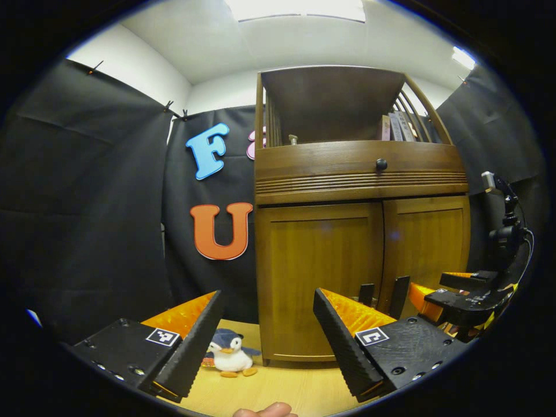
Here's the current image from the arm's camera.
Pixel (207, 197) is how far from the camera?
Roughly 90 cm from the viewpoint.
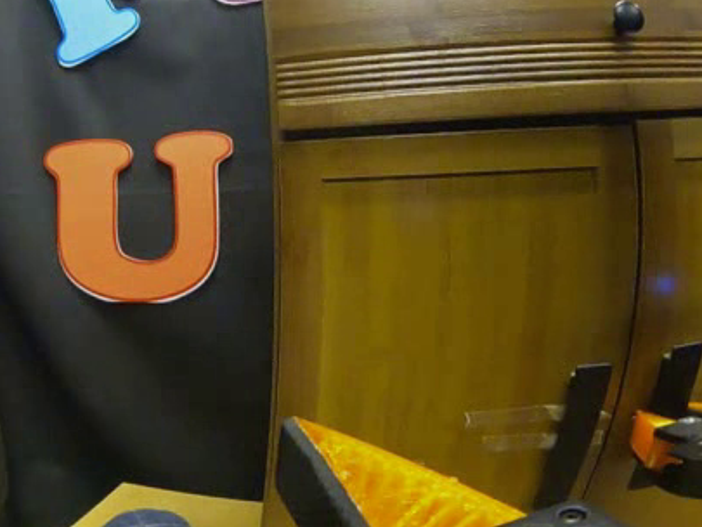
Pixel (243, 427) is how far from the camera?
Roughly 92 cm from the viewpoint.
